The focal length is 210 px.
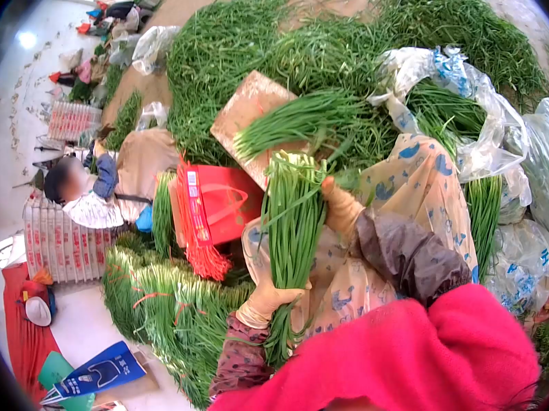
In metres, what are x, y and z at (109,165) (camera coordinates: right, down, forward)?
(-0.791, -0.190, 0.763)

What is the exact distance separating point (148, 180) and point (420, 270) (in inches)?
49.05

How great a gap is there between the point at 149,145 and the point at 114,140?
1374mm

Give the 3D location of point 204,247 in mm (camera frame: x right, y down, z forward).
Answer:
(-235, 140, 664)

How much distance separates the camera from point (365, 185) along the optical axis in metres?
0.465

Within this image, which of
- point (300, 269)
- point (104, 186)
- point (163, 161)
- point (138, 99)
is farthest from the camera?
point (138, 99)

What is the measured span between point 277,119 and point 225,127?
0.864 ft

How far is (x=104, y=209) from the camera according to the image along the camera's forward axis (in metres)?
0.816

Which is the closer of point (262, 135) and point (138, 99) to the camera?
point (262, 135)

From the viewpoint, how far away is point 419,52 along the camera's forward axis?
461mm

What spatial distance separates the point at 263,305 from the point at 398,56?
2.775ft

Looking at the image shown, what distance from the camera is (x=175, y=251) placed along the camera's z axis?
962mm

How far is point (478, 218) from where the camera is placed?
0.405m

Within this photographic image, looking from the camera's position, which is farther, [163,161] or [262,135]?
[163,161]

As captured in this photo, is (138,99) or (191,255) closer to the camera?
(191,255)

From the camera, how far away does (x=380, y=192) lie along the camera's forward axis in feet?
1.420

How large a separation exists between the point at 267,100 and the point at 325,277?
2.030ft

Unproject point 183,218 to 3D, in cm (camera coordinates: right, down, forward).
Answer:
(-32.8, 4.5, 70.7)

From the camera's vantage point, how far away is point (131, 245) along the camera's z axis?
3.864 ft

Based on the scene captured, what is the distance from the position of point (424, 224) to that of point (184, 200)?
2.358ft

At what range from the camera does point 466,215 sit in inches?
12.59

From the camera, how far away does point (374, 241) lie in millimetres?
319

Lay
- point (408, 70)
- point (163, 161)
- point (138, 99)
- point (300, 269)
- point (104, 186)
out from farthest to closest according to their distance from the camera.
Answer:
point (138, 99) > point (163, 161) > point (104, 186) > point (408, 70) > point (300, 269)
